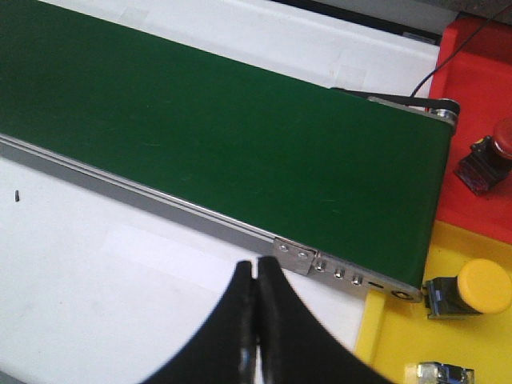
Before grasping the yellow button, does the gripper need to go left? Return a boolean.
False
State the distance between the gripper fingertips and the red tray at [475, 79]. Give it in millimetres. A rough figure will do.
433 mm away.
If I want the jaws centered on the yellow tray at [398, 338] vertically in the wrist view, how far up or down do I go in millimetres? A rough figure will do.
I'd say 165 mm down.
tcp to the yellow tray at [398, 338] along the approach axis, how far
Give it in millimetres. A rough figure will do.
Roughly 162 mm.
